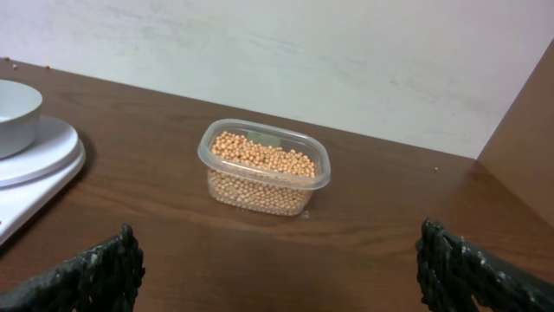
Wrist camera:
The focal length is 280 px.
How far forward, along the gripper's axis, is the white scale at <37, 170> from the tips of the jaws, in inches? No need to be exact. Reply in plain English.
The forward offset of the white scale at <37, 170> from the gripper's fingertips along the gripper's axis is 7 inches.
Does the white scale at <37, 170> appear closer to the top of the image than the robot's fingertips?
Yes.
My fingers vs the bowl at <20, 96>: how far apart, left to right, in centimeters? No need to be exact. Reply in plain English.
For the fingers to line up with the bowl at <20, 96>, the hand should shift 28 centimeters to the left.
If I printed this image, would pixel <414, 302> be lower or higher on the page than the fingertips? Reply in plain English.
In the image, pixel <414, 302> appears lower than the fingertips.
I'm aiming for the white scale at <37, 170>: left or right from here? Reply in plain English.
To grasp the white scale at <37, 170>, the jaws have to slide left.
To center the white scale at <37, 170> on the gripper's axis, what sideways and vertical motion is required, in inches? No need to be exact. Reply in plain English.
Aligning the claw with the white scale at <37, 170> in the gripper's frame takes 9 inches to the left and 2 inches down.
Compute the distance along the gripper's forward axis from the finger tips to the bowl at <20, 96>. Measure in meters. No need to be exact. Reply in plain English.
In the gripper's forward direction, the gap from the tips to the bowl at <20, 96> measures 0.23 meters.
